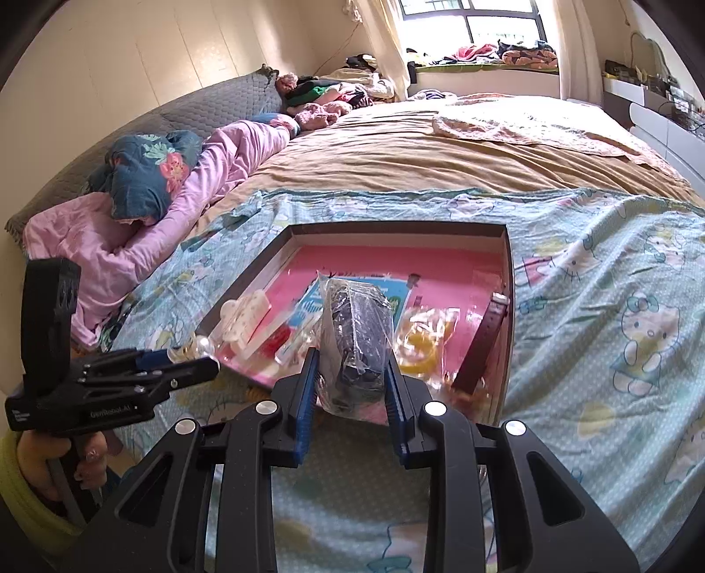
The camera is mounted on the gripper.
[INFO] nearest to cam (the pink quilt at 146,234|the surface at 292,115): The pink quilt at 146,234
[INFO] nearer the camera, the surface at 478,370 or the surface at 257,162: The surface at 478,370
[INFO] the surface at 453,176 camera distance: 44.7cm
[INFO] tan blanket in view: Yes
